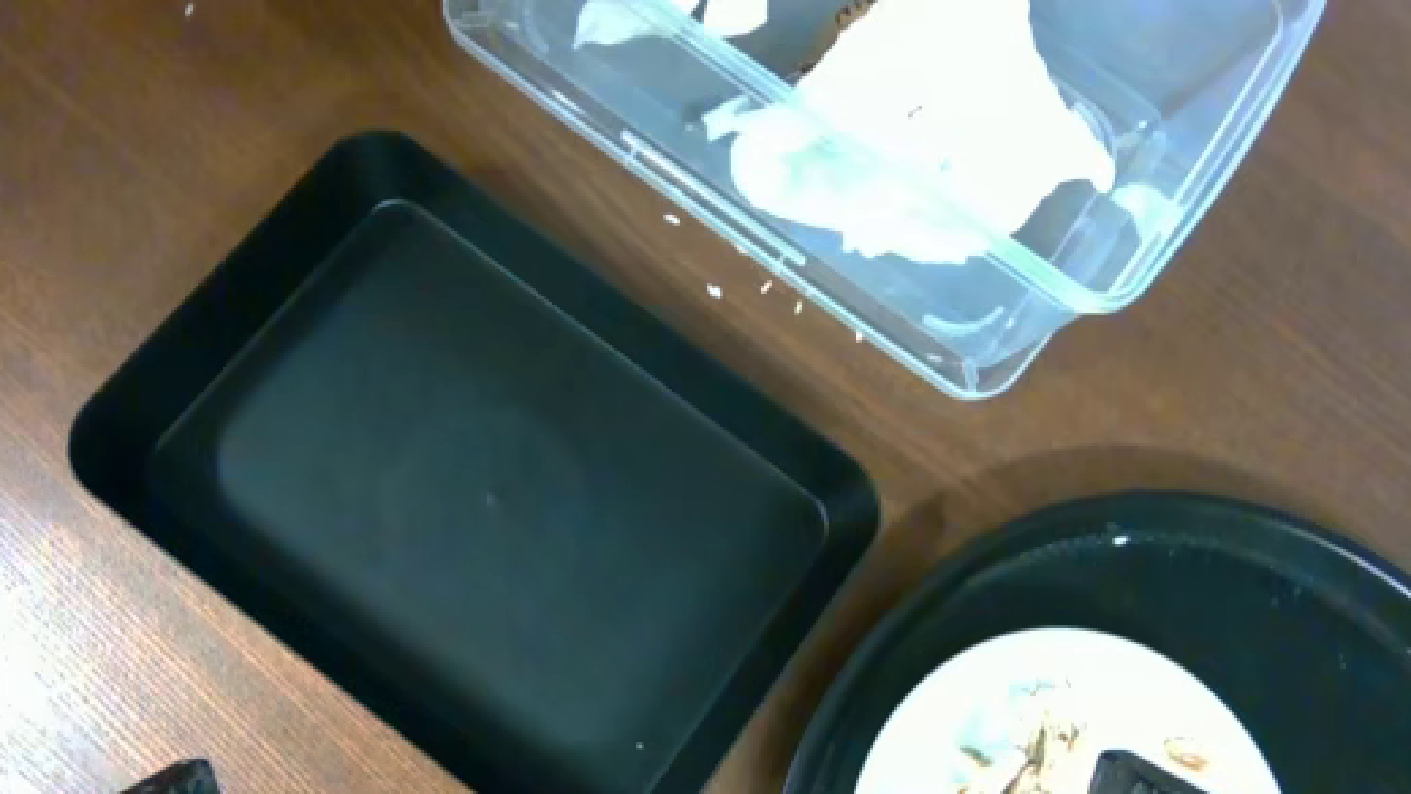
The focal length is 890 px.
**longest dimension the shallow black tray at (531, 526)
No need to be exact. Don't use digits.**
Twenty-eight centimetres

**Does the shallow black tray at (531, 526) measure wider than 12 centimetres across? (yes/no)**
Yes

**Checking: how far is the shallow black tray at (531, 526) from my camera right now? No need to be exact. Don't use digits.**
Thirty-seven centimetres

